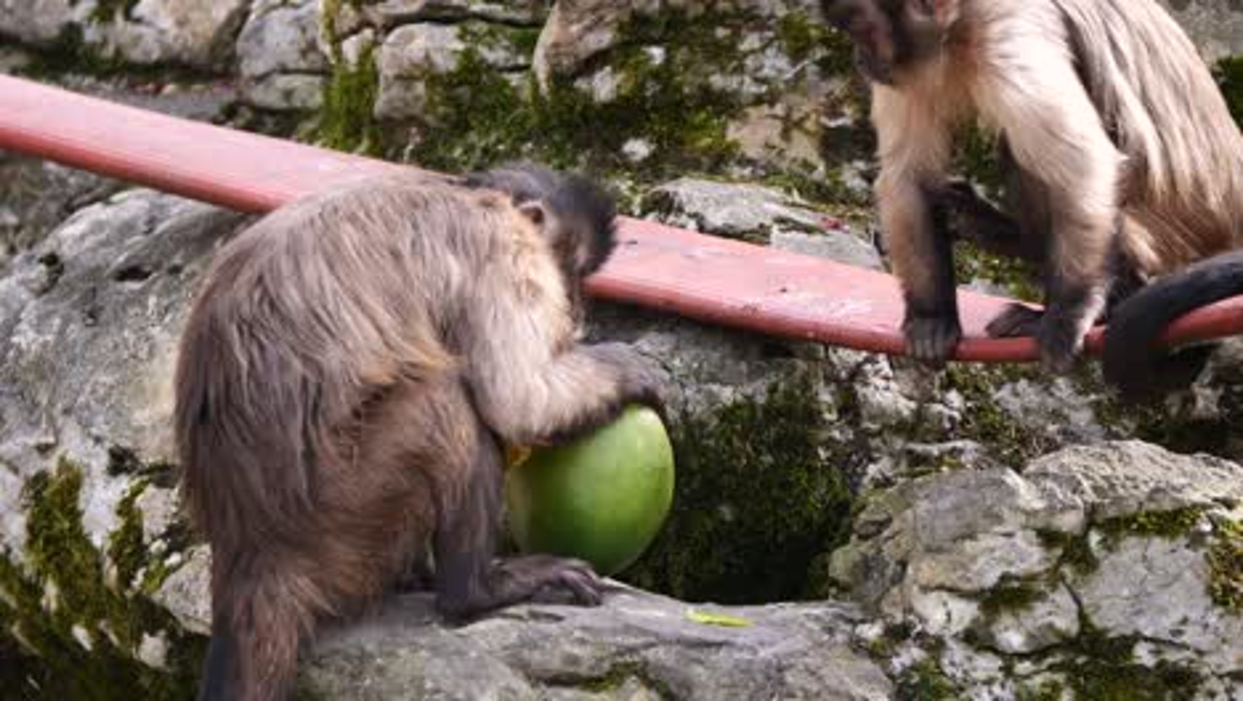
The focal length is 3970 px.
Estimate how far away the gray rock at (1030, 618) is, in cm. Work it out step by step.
Edges: (985, 642), (1078, 605)
Real size ≈ 19.5 cm
Apparent size = √((1078 − 985)² + (642 − 605)²) = 100 px
Depth = focal length × real size / apparent size = 3970 × 19.5 / 100 = 774.1 cm
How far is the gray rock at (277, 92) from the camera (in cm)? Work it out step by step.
Edges: (239, 92), (325, 92)
Real size ≈ 33.3 cm
Apparent size = 325 − 239 = 86 px
Depth = focal length × real size / apparent size = 3970 × 33.3 / 86 = 1537.2 cm
